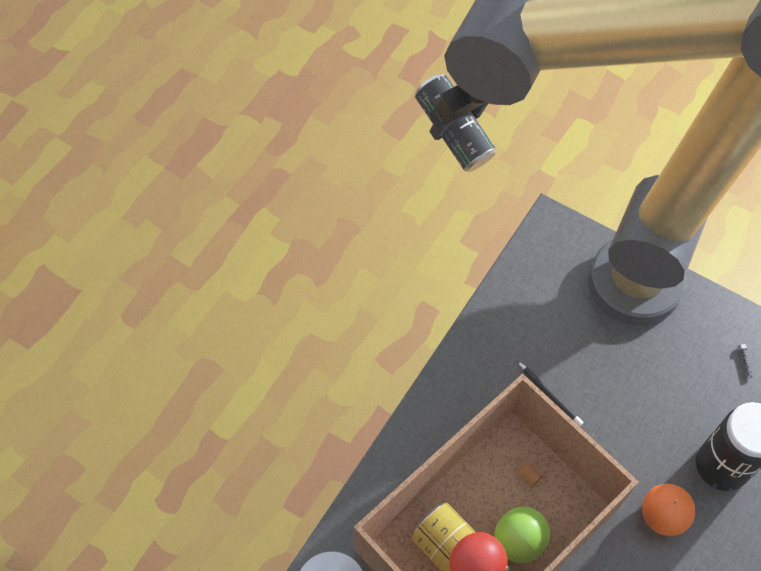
Check whether the distance from the camera to the point at 648,447 exceeds 2.2 metres. Answer yes or no. -> No
What depth does the camera see the point at 399,421 at (m)? A rough figure will do. -> About 1.4 metres
What's the depth of the can @ 462,128 in this frame (m)? A rough figure will do. -> About 1.4 metres
What is the distance between the bolt @ 745,359 and the can @ 462,128, measured point to point (m)? A rough figure will do. -> About 0.5 metres
So how far away from us is the bolt @ 745,359 in this picture (m)? A rough figure will do. -> About 1.5 metres
So how far away from us is the pen @ 551,395 in this picture (m)? A rough figure will do. -> About 1.4 metres
